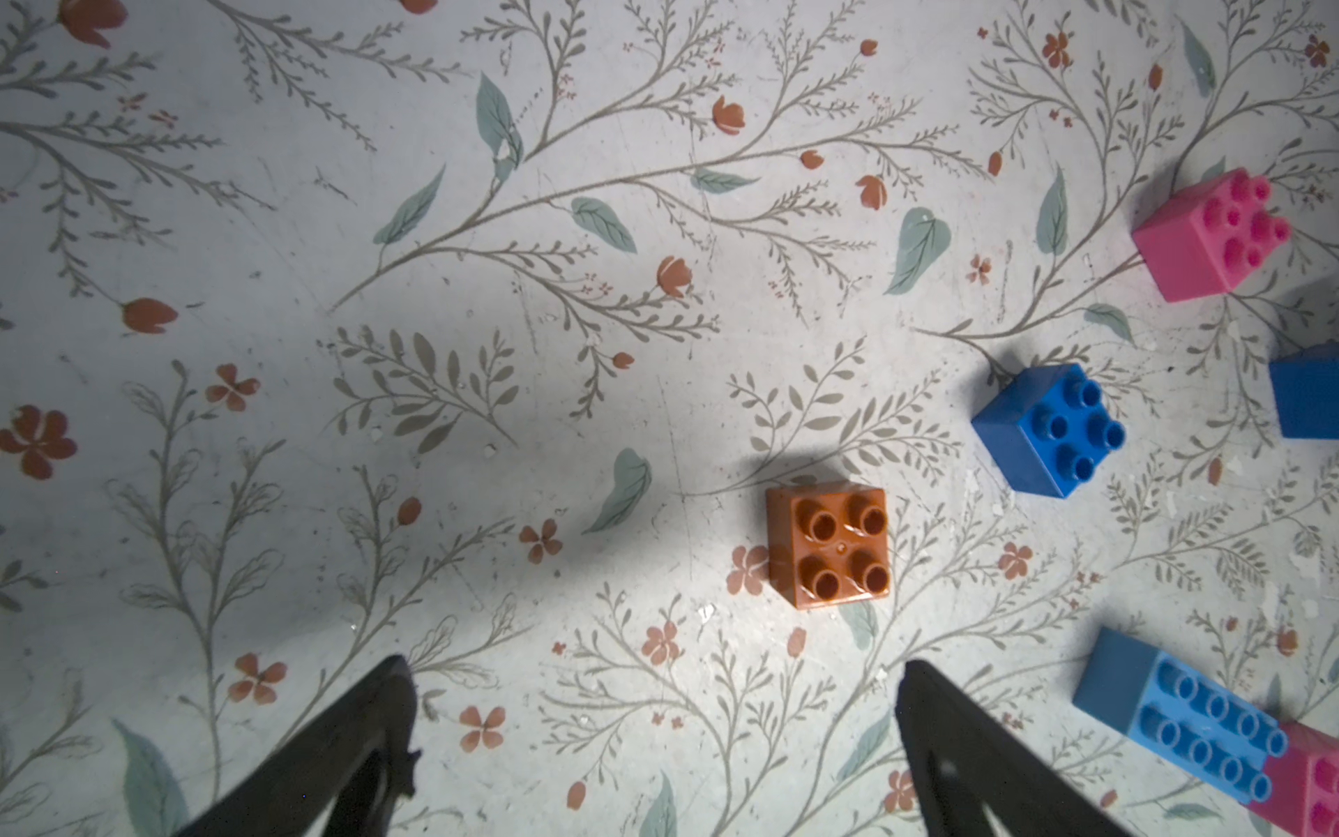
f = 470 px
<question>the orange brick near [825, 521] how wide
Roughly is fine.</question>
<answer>approx. 4 cm</answer>
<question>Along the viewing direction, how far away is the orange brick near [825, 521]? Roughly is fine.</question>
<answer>approx. 14 cm</answer>
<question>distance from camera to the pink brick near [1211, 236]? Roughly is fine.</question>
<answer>approx. 17 cm</answer>
